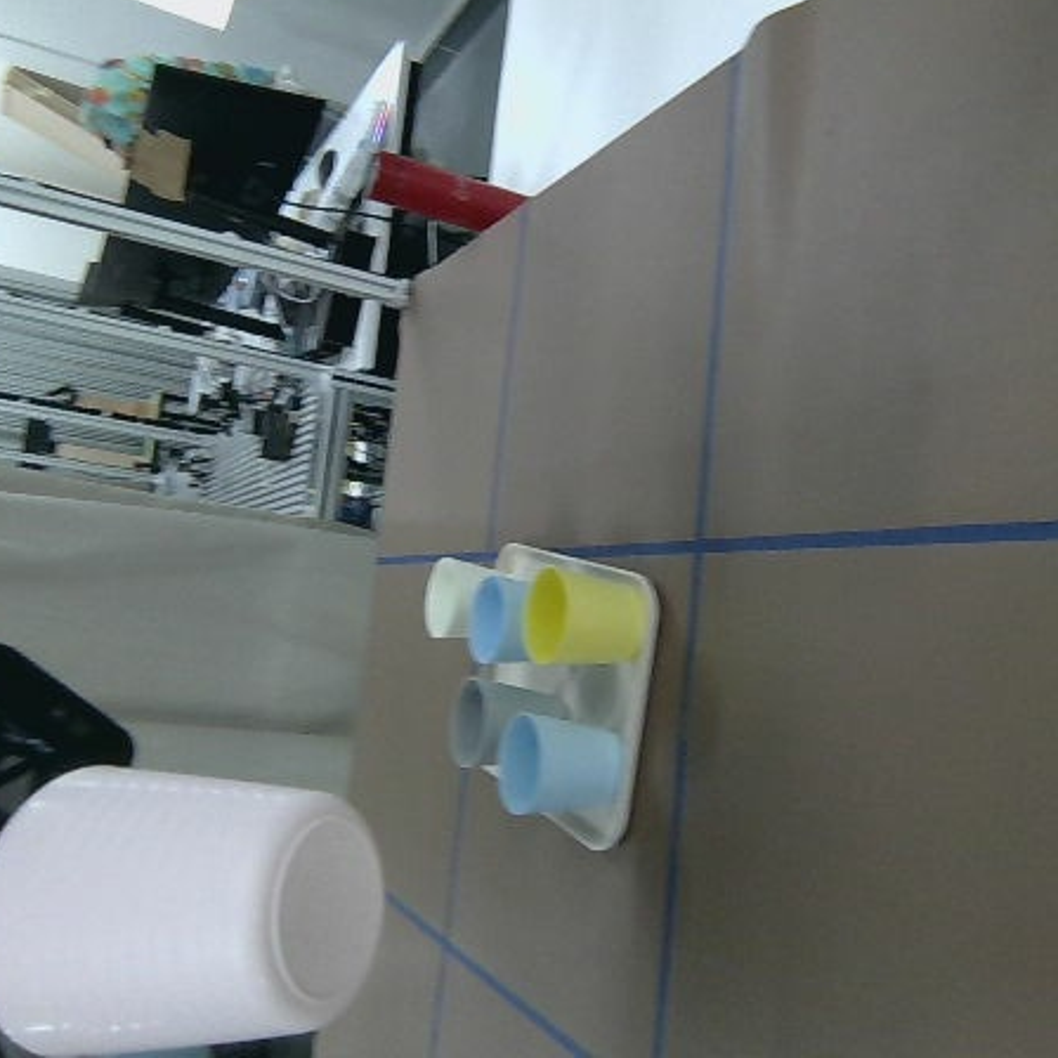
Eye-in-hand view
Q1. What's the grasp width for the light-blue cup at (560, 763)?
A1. 66 mm

